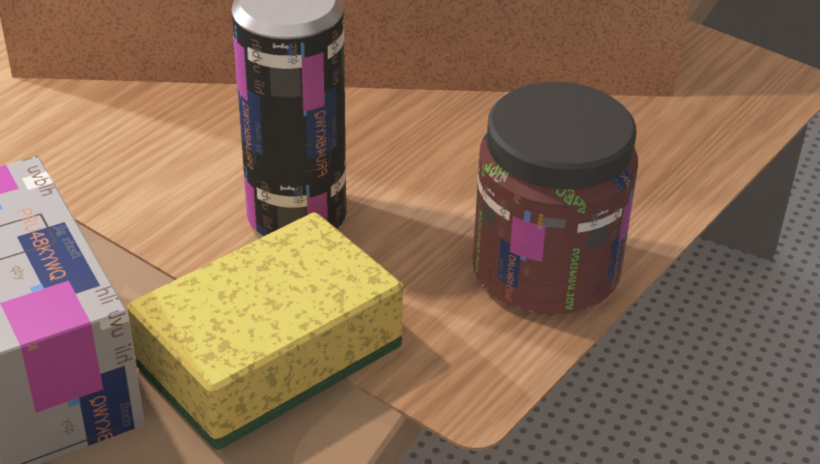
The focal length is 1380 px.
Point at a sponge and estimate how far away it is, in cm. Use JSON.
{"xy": [266, 328], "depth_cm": 61.7}
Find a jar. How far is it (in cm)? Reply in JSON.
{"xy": [554, 197], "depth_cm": 63.4}
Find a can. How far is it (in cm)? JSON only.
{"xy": [291, 109], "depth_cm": 66.2}
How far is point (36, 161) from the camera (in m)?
0.66
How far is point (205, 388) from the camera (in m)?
0.59
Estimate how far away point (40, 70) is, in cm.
83.3
